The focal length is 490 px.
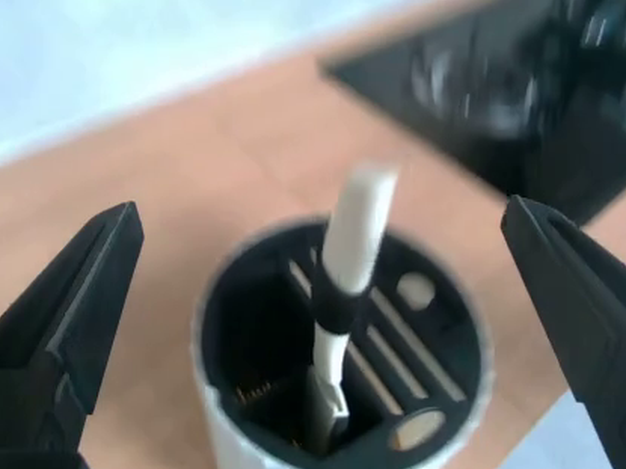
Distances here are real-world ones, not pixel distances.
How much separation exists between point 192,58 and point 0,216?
34.0 centimetres

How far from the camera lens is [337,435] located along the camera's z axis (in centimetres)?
21.8

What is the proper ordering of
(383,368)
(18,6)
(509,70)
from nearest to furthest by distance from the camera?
(383,368) → (18,6) → (509,70)

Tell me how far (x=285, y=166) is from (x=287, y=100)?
0.484 ft

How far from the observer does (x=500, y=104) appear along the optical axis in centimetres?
73.0

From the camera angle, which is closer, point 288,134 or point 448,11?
point 288,134

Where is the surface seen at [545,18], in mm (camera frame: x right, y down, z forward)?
(432, -402, 936)

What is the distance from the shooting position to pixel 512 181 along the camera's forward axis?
2.064 feet

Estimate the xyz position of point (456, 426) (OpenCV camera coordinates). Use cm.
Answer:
(6.2, 8.3, 21.7)

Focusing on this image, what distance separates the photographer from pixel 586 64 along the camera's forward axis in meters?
0.831

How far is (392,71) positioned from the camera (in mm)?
785

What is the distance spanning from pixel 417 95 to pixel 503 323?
381 millimetres

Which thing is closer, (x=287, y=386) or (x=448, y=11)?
(x=287, y=386)

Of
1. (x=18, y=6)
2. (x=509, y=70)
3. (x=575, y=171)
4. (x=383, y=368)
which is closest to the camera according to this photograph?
(x=383, y=368)

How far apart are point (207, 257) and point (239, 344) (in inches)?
11.04

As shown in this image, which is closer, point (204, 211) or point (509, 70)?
point (204, 211)

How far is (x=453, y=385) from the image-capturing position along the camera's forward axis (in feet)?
0.757

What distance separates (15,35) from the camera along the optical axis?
1.703ft

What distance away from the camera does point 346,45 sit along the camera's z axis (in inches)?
33.07

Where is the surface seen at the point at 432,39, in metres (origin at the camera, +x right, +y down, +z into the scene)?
(0.205, -0.337, 0.863)

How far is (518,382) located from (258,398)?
1.049 feet

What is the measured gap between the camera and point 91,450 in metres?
0.376

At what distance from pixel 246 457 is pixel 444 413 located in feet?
0.293
